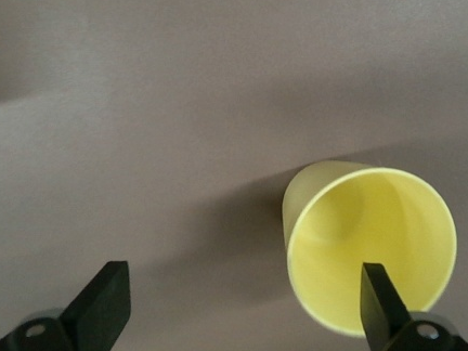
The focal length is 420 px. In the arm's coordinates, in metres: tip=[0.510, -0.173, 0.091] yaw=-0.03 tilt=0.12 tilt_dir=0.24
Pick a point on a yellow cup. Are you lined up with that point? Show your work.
Yellow cup: at (350, 213)
Where the gripper would land: (236, 224)
Error right in the image: about 0.072 m
Error up in the image: about 0.004 m
Image right, in the arm's axes = (cos(yaw), sin(yaw)) = (cos(-0.03), sin(-0.03)) = (1.000, -0.030)
Image up, in the arm's axes = (-sin(yaw), cos(yaw)) = (0.030, 1.000)
Move = error right * image right + error up * image up = 0.072 * (1.000, -0.030) + 0.004 * (0.030, 1.000) = (0.072, 0.002) m
Target = tip + move = (0.510, -0.173) + (0.072, 0.002) = (0.582, -0.171) m
Length of the move = sqrt(0.072^2 + 0.002^2) = 0.072 m
Lined up (within 0.02 m)? 0.072 >= 0.02, so no
